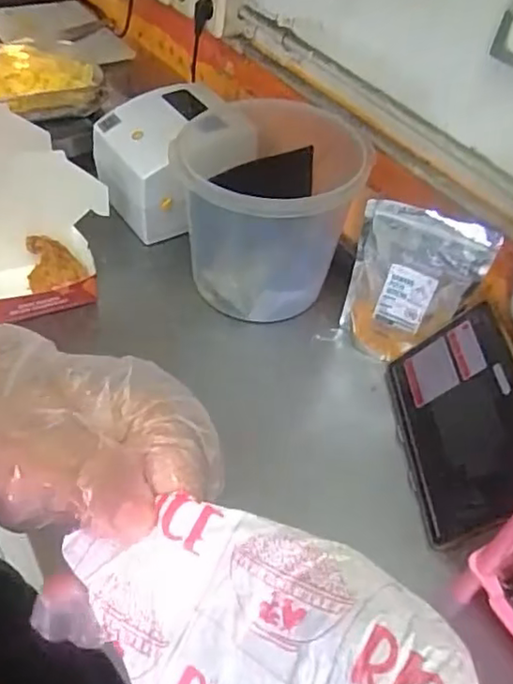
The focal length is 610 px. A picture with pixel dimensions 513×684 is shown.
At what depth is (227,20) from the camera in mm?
947

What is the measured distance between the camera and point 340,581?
0.584 feet

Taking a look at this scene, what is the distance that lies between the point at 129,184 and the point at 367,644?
0.847 m

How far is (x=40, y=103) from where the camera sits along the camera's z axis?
97.0 centimetres

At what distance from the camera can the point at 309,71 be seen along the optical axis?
2.897ft

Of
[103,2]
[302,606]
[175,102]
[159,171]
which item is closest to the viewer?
[302,606]

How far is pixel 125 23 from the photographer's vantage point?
125.8cm

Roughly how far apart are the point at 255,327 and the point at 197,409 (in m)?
0.671

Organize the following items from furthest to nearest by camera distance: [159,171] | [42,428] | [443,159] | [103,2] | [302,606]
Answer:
[103,2] > [159,171] > [443,159] > [42,428] > [302,606]

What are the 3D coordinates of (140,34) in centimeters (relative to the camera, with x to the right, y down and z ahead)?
(-24.3, -63.9, 122.4)

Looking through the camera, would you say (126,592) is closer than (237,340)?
Yes

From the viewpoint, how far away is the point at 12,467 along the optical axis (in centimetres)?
20.0

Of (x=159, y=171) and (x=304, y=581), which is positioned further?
(x=159, y=171)

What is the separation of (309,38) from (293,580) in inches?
33.68

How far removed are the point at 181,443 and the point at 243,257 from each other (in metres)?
0.675

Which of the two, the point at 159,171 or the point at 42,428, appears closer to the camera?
the point at 42,428

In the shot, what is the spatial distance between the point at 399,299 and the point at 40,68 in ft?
2.281

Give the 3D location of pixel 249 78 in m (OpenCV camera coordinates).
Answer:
(-0.013, -0.427, 0.970)

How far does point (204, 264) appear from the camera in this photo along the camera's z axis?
885 millimetres

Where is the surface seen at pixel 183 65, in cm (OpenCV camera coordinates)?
(-14.4, -53.9, 115.7)

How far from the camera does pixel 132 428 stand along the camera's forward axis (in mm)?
215

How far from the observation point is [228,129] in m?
0.891

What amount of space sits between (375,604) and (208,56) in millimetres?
1044
